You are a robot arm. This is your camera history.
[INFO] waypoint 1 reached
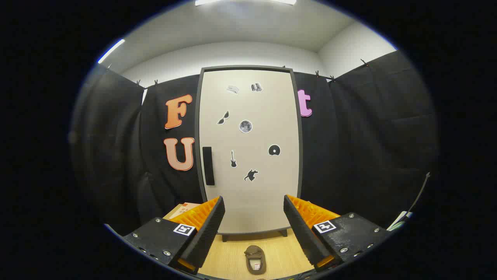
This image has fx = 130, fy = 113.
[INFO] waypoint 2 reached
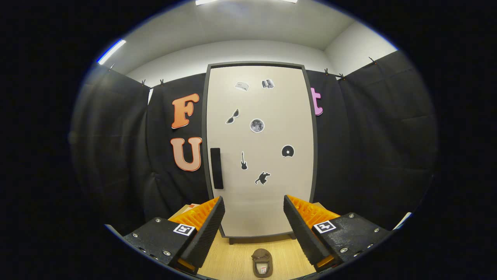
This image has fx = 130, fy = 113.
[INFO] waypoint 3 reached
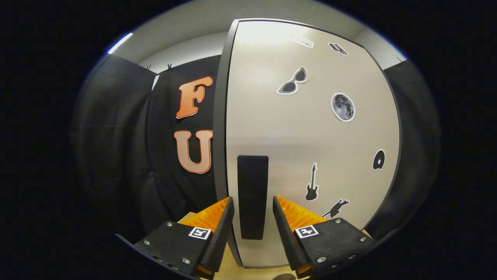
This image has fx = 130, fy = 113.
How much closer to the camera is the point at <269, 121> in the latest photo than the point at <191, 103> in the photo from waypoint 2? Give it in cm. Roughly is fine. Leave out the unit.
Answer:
69
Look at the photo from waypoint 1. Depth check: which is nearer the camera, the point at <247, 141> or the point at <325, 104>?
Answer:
point at <247, 141>
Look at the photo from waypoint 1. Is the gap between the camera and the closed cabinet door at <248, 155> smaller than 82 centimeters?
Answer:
Yes
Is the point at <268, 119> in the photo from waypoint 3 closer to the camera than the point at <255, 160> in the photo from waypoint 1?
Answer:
Yes
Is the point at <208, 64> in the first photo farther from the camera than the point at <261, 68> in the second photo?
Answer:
Yes
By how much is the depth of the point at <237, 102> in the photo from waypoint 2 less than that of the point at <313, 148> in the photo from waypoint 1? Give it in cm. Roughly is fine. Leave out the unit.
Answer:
54
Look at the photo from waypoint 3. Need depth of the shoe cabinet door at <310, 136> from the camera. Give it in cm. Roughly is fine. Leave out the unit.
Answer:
14
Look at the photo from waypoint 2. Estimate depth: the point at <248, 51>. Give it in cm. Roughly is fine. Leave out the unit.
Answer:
94
